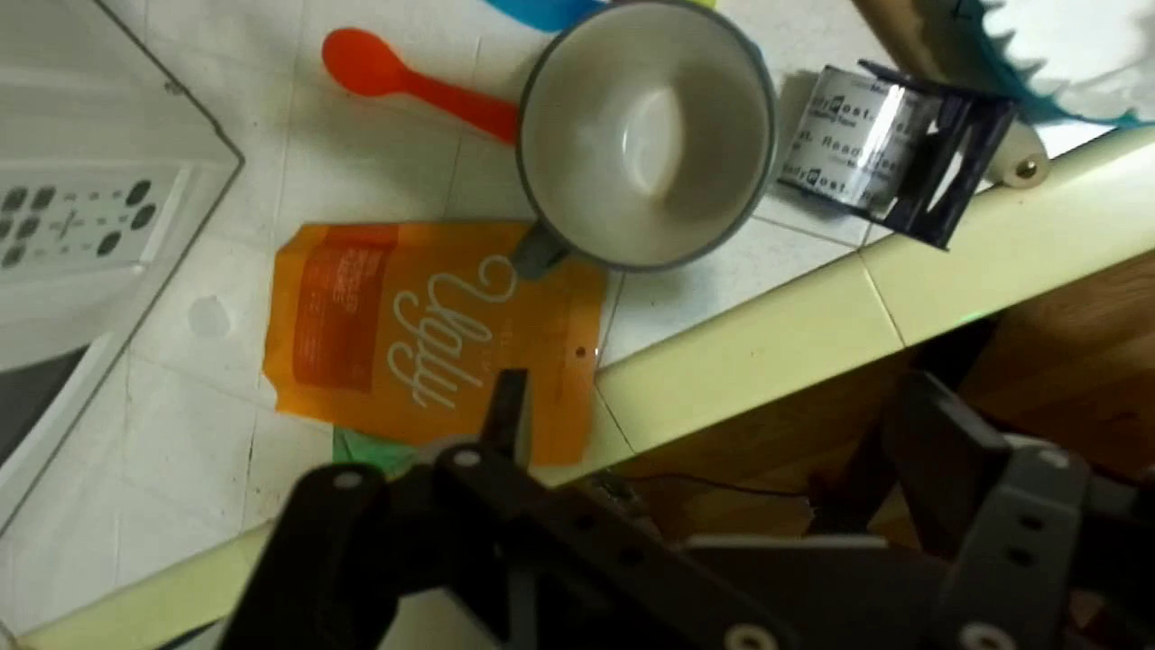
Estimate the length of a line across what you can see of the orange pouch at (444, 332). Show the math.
Physical span ≈ 17.7 cm
Opposite edges: (271, 310), (597, 353)
Span in pixels = √((597 - 271)² + (353 - 310)²) = 329 px
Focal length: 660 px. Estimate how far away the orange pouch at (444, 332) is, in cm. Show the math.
Depth = focal length · physical span / span in pixels = 660 · 17.7 / 329 = 35.5 cm
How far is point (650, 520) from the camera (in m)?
1.36
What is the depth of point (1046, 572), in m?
0.08
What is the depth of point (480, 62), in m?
0.35
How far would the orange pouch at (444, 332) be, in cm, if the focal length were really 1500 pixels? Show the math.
Depth = focal length · physical span / span in pixels = 1500 · 17.7 / 329 = 80.7 cm
